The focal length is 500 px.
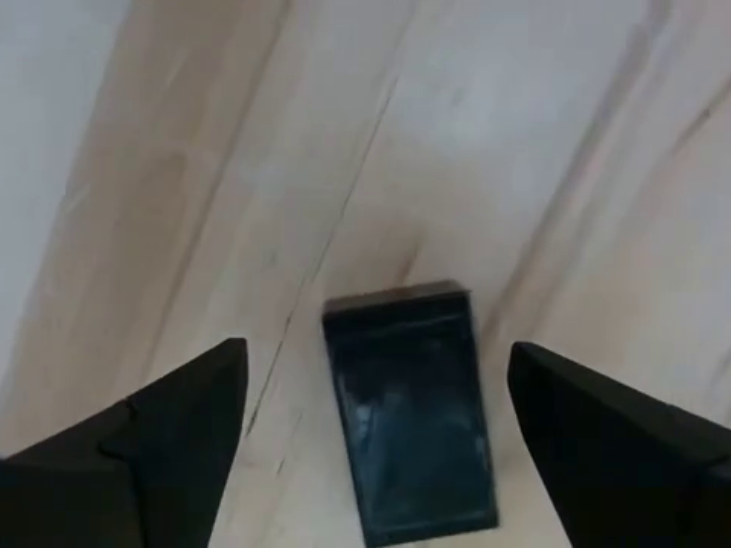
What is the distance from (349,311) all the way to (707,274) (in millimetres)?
94

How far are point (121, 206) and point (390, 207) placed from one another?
0.224 ft

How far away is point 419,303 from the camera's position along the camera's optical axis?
117mm

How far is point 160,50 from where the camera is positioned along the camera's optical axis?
116 mm

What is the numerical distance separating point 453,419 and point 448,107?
0.07 meters

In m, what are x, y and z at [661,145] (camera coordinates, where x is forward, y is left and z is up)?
(0.127, -0.073, 0.032)

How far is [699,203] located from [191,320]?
0.13 m

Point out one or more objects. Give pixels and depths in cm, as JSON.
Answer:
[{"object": "small black rectangular block", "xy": [408, 410], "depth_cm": 11.8}]

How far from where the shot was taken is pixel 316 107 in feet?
0.40

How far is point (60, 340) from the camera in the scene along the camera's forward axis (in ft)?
0.42

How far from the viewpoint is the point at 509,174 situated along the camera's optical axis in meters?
0.13

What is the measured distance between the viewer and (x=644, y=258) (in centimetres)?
13.1

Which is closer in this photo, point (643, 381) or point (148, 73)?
point (148, 73)

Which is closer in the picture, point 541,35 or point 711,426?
point 711,426

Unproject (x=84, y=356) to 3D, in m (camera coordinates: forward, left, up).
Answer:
(0.128, 0.076, -0.022)

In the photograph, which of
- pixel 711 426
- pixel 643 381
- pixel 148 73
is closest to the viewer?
pixel 711 426

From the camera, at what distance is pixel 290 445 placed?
0.14 metres

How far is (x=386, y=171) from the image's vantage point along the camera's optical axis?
0.406 feet
